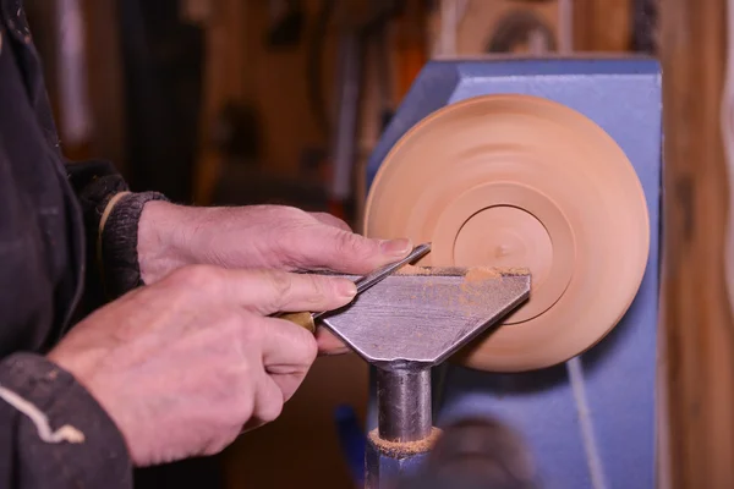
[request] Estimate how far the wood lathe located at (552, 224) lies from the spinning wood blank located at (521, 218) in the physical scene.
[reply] approx. 0.8 inches
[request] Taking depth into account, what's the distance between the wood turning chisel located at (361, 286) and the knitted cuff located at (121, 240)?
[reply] approx. 9.4 inches
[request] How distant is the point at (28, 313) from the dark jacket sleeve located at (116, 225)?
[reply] approx. 7.6 inches
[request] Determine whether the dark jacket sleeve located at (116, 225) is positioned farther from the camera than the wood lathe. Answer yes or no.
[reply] yes
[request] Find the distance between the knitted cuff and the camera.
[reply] approx. 34.4 inches
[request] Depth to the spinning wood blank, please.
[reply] approx. 29.7 inches
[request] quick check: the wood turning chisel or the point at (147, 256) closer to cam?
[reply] the wood turning chisel
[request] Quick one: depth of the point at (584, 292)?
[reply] approx. 29.4 inches
